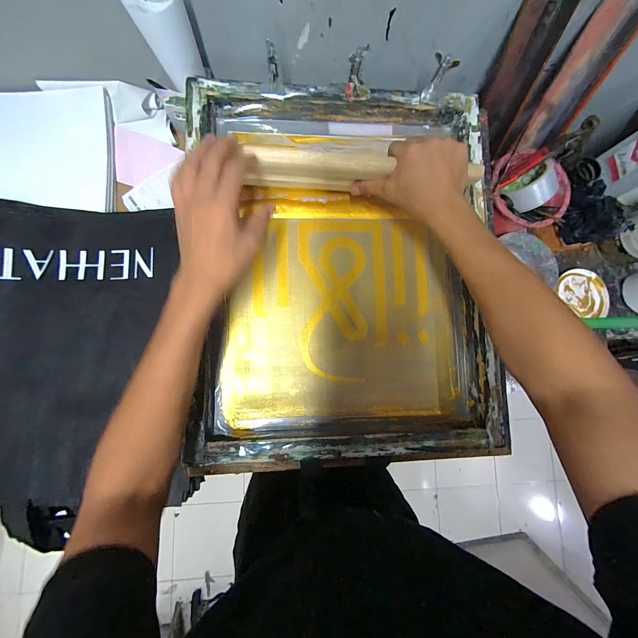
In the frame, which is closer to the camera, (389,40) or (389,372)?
(389,372)

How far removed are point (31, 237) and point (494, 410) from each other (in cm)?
85.7

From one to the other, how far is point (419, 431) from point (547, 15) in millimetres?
669

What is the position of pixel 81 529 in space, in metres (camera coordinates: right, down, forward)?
(-0.205, 0.182, 0.241)

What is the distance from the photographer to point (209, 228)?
277 mm

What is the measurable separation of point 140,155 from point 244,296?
0.440 m

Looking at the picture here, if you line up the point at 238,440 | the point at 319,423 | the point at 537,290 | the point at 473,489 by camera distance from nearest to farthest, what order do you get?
1. the point at 537,290
2. the point at 238,440
3. the point at 319,423
4. the point at 473,489

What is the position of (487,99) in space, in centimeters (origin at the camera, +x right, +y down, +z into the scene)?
(32.2, -41.9, 53.3)

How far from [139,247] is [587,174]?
947 millimetres

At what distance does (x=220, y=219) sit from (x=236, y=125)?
27.9 centimetres

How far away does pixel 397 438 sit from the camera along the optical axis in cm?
39.4

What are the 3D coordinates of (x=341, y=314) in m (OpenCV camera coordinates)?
(0.035, -0.007, 0.444)

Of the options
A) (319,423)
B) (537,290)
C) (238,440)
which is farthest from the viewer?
(319,423)

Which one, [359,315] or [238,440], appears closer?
[238,440]

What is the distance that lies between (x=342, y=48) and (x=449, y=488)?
1.649m

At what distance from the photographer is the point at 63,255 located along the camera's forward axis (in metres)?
0.533

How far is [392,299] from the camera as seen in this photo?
455 millimetres

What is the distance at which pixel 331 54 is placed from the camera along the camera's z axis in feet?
1.663

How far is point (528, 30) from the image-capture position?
0.446 m

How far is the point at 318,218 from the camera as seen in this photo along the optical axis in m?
0.453

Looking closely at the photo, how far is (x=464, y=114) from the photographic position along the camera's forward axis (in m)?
0.447

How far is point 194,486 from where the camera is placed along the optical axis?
1.658ft

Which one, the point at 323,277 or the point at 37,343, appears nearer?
the point at 323,277
